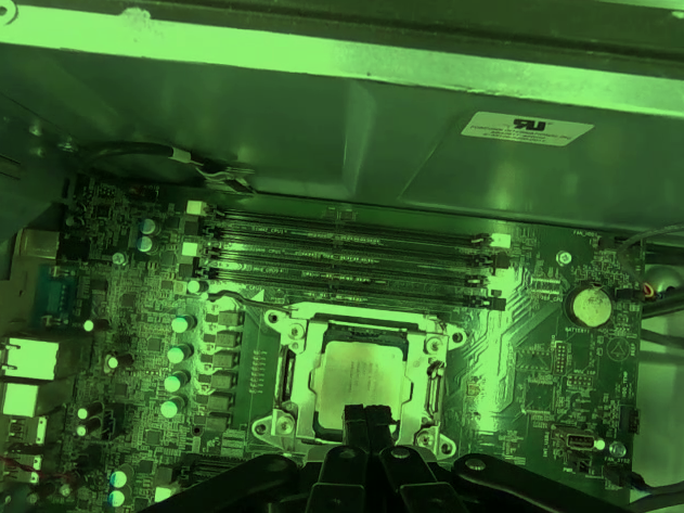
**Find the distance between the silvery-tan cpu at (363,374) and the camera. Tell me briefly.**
Looks like 21.0 centimeters.

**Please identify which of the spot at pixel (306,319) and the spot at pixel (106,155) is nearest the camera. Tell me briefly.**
The spot at pixel (106,155), I think.

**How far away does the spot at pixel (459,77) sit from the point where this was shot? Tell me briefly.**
Somewhere near 7.5 centimeters.

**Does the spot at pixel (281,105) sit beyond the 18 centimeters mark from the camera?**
No

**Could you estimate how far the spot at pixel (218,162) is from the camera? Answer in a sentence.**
It's 19.1 centimeters away.

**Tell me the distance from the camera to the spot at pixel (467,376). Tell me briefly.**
Around 21.9 centimeters.

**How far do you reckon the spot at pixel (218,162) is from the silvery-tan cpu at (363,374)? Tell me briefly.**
About 12.1 centimeters apart.

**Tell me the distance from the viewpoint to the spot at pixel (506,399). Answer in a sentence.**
The camera is 21.8 centimeters from the spot at pixel (506,399).

